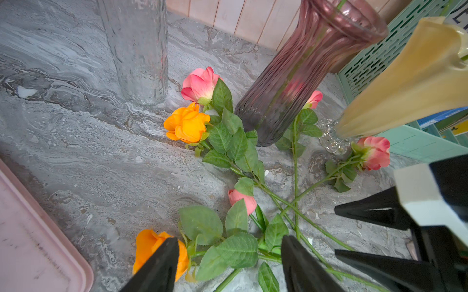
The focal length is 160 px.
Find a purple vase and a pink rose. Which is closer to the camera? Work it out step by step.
Purple vase: pixel (334, 32), depth ≈ 15.1 cm
Pink rose: pixel (199, 84), depth ≈ 28.4 cm
Comparison: 15.1 < 28.4
Closer: purple vase
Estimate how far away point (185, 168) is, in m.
0.259
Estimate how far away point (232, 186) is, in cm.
27.1
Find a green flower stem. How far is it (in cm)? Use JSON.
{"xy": [229, 278], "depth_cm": 20.1}
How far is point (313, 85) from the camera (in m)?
0.213
